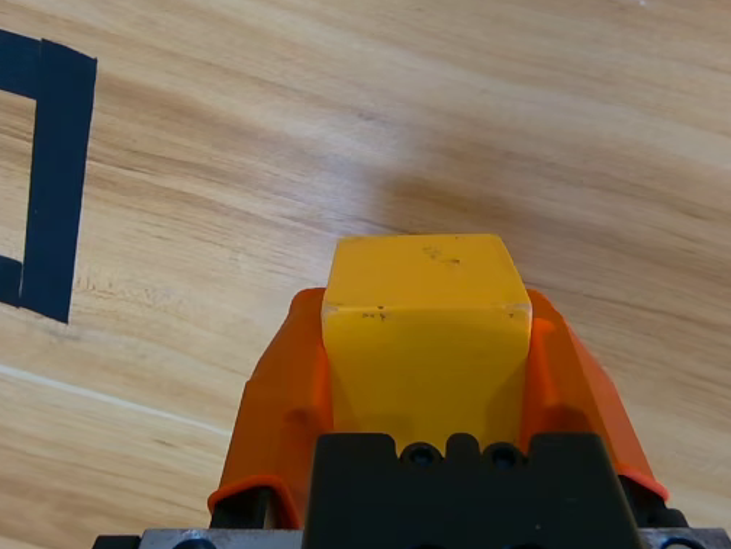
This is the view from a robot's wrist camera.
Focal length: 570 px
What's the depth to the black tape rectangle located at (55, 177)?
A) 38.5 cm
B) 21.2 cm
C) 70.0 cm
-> B
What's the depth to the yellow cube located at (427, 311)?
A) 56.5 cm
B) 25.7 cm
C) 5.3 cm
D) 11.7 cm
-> D
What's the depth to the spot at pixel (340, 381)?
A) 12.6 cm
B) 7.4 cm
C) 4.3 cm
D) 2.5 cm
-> A
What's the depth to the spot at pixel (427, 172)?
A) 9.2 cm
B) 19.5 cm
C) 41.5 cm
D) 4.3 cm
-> B
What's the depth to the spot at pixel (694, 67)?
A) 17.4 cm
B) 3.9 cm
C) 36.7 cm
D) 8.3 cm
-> A
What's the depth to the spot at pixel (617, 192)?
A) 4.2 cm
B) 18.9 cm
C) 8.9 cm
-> B
